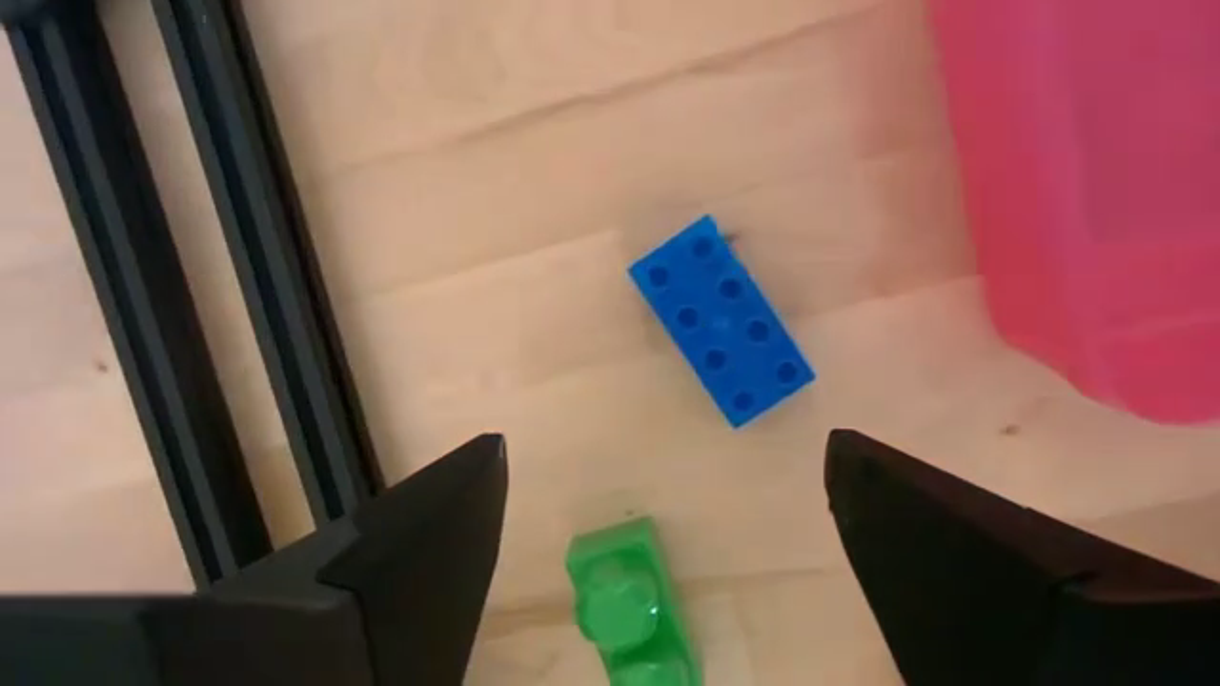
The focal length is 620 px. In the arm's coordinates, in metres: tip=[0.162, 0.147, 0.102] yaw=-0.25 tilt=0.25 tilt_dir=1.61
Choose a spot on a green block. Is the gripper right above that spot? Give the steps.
Green block: pixel (630, 612)
Going straight down, the gripper lands at: (667, 369)
Gap right in the picture: about -0.012 m
Gap up in the picture: about -0.074 m
Picture right, in the arm's axes = (cos(yaw), sin(yaw)) = (cos(-0.25), sin(-0.25)) = (0.969, -0.247)
Picture up, in the arm's axes = (-sin(yaw), cos(yaw)) = (0.247, 0.969)
Move = gap right * picture right + gap up * picture up = -0.012 * (0.969, -0.247) + (-0.074) * (0.247, 0.969) = (-0.030, -0.069) m
Target = tip + move = (0.162, 0.147) + (-0.030, -0.069) = (0.132, 0.078) m
Distance to move = sqrt((-0.030)^2 + (-0.069)^2) = 0.075 m
Lined up (within 0.02 m)? 0.075 >= 0.02, so no
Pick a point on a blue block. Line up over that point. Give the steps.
Blue block: pixel (700, 292)
Going straight down, the gripper lands at: (667, 369)
Gap right in the picture: about 0.010 m
Gap up in the picture: about 0.027 m
Picture right, in the arm's axes = (cos(yaw), sin(yaw)) = (cos(-0.25), sin(-0.25)) = (0.969, -0.247)
Picture up, in the arm's axes = (-sin(yaw), cos(yaw)) = (0.247, 0.969)
Move = gap right * picture right + gap up * picture up = 0.010 * (0.969, -0.247) + 0.027 * (0.247, 0.969) = (0.016, 0.024) m
Target = tip + move = (0.162, 0.147) + (0.016, 0.024) = (0.178, 0.171) m
Distance to move = sqrt(0.016^2 + 0.024^2) = 0.029 m
Lined up before the move (within 0.02 m)? 0.029 >= 0.02, so no
